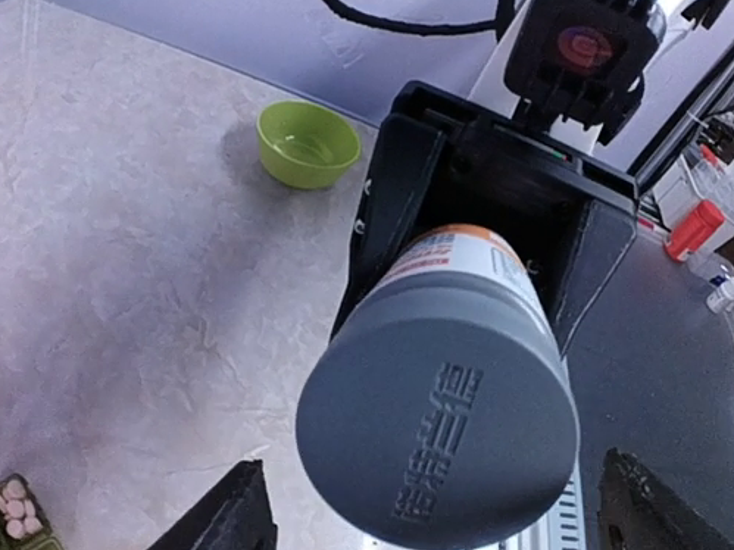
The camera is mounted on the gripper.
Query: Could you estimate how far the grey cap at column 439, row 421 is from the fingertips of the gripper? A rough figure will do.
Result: 2cm.
